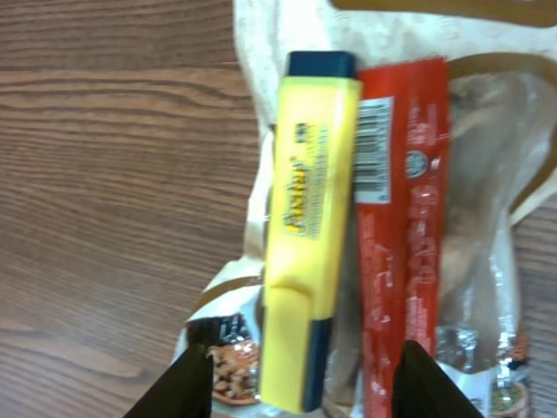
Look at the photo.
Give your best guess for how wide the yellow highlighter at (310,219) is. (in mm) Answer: 25
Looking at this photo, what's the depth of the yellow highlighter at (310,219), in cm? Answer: 13.4
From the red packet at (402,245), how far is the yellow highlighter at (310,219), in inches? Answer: 1.2
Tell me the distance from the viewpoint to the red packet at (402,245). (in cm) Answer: 13.1
